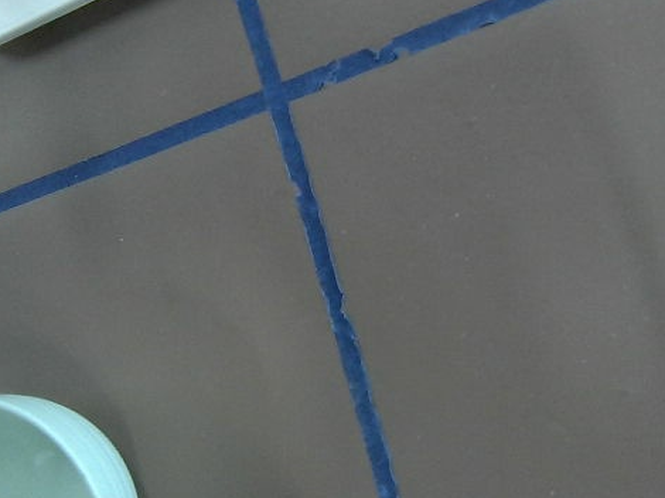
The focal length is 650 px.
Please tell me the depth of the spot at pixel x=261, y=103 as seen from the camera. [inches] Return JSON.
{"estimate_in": 12.1}
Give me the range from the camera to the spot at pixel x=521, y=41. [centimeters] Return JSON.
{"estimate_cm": 27.5}
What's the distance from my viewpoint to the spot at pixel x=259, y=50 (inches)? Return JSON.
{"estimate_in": 12.1}
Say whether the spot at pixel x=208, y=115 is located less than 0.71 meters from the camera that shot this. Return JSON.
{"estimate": true}
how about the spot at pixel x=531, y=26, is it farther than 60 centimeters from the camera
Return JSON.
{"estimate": false}
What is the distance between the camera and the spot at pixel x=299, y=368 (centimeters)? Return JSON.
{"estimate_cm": 31.0}
